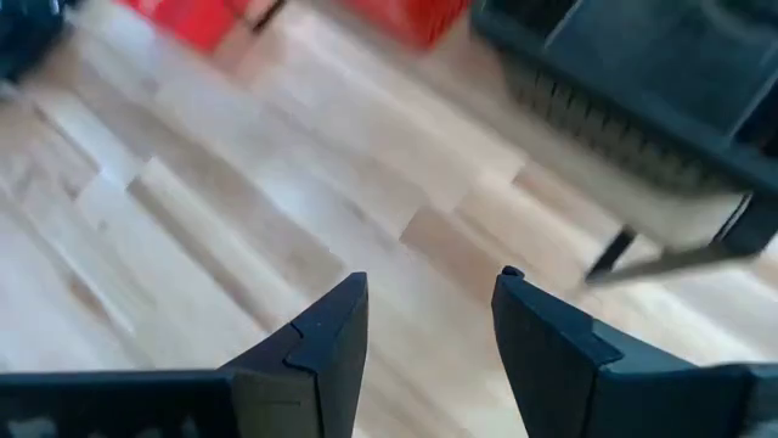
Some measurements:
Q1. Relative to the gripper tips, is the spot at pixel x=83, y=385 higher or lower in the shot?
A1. lower

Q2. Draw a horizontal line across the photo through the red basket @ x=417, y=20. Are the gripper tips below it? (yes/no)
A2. yes

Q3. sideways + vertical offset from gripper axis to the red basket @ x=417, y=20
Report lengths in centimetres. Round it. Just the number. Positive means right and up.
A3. 1, 10

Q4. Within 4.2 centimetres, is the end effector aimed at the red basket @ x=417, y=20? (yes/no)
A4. no

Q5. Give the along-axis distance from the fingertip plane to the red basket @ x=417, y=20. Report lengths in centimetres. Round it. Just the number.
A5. 31

